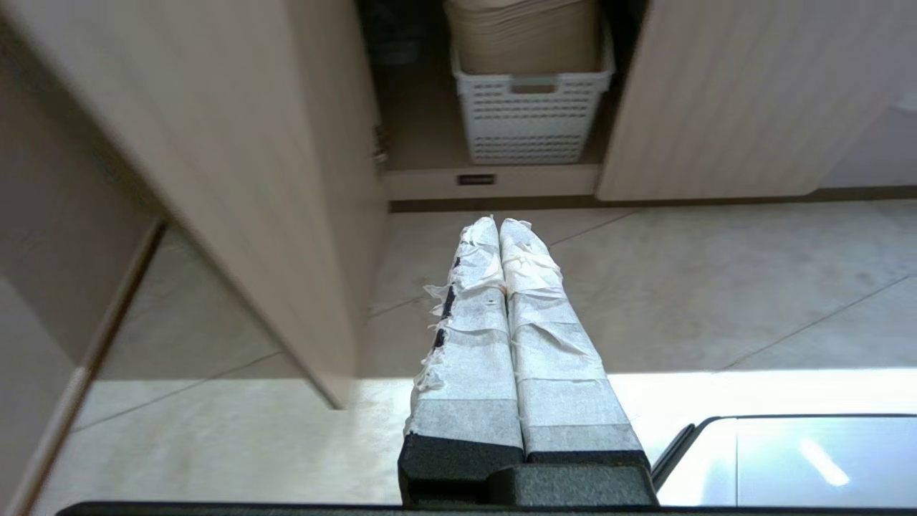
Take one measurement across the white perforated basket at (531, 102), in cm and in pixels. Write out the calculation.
Real size ≈ 23.5 cm
Opposite edges: (462, 111), (602, 93)
Apparent size = √((602 − 462)² + (111 − 93)²) = 141 px
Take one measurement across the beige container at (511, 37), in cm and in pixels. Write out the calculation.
Real size ≈ 23.9 cm
Opposite edges: (453, 37), (598, 37)
Apparent size = 598 − 453 = 145 px
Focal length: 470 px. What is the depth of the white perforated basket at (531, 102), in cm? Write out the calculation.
Distance = focal length × real size ÷ apparent size = 470 × 23.5 ÷ 141 = 78.3 cm
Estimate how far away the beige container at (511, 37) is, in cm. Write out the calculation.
Distance = focal length × real size ÷ apparent size = 470 × 23.9 ÷ 145 = 77.5 cm
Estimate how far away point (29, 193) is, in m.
0.669
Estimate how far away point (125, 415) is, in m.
0.738
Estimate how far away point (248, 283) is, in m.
0.401
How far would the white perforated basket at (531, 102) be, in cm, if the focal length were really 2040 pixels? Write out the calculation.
Distance = focal length × real size ÷ apparent size = 2040 × 23.5 ÷ 141 = 340.0 cm
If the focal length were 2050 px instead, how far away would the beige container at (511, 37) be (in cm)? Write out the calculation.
Distance = focal length × real size ÷ apparent size = 2050 × 23.9 ÷ 145 = 337.9 cm
